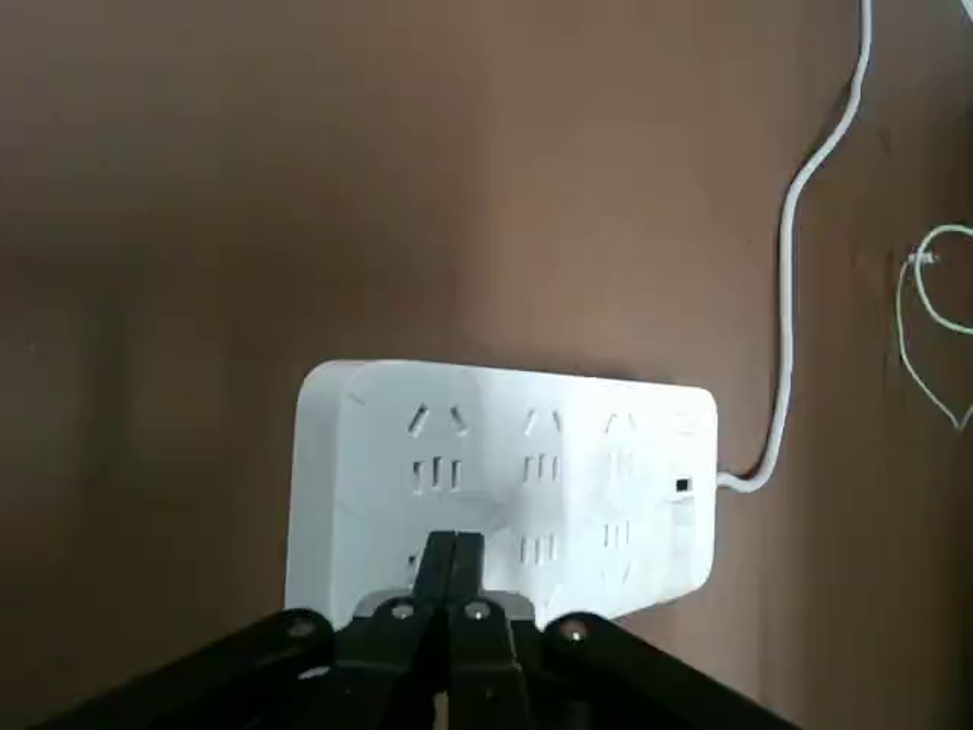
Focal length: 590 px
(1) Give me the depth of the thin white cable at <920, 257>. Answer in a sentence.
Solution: The scene depth at the thin white cable at <920, 257> is 0.604 meters.
